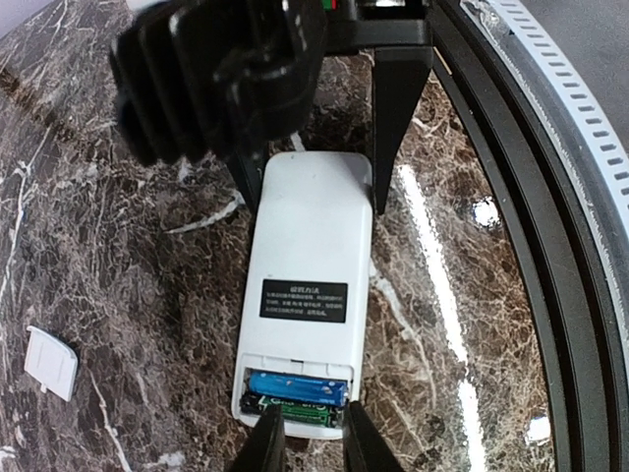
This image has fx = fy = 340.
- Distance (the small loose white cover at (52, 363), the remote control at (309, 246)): 17.8 cm.
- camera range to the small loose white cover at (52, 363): 16.0 cm.
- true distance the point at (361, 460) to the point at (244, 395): 8.7 cm.
